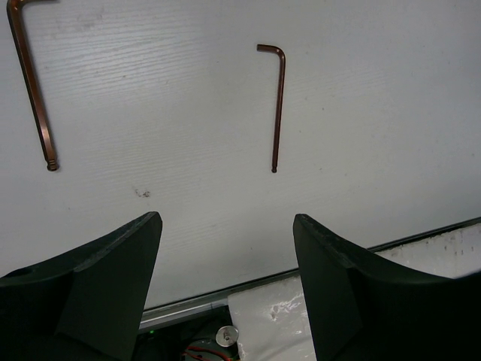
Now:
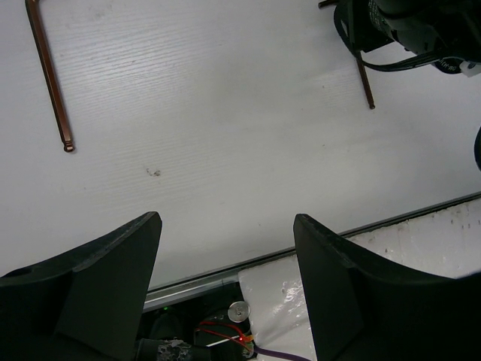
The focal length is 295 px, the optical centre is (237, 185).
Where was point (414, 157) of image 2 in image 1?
[412, 183]
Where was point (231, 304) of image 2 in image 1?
[220, 329]
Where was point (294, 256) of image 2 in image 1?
[286, 280]
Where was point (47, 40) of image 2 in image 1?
[31, 51]
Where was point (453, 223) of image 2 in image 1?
[447, 250]
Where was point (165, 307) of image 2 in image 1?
[152, 331]
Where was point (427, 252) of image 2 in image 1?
hidden
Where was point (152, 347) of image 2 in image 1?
moved
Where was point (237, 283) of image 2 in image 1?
[227, 306]
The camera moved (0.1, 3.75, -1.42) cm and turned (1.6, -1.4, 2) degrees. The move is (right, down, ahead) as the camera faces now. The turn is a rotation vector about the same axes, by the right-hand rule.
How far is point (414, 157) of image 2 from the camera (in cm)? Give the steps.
Same point in image 1: (412, 183)
Lens distortion: small
With the camera's turn undone = (412, 183) rotated by (-1.6, 1.4, -2) degrees = (422, 185)
Disparity in y = 185 - 157 = 28 px
Pixels from centre = 185 - 185 = 0 px
Depth = (focal length · move down - pixels from centre · move ahead) / disparity = (295 · 3.75 - 0 · (-1.42)) / 28 = (1106.25 - 0) / 28 = 1106.25 / 28 = 39.5 cm
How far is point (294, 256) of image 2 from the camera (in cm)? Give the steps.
Same point in image 1: (286, 280)
Lens distortion: small
With the camera's turn undone = (286, 280) rotated by (-1.6, 1.4, -2) degrees = (297, 288)
Disparity in y = 288 - 256 = 32 px
Pixels from centre = 288 - 185 = 103 px
Depth = (focal length · move down - pixels from centre · move ahead) / disparity = (295 · 3.75 - 103 · (-1.42)) / 32 = (1106.25 - (-146.26)) / 32 = 1252.51 / 32 = 39.1 cm
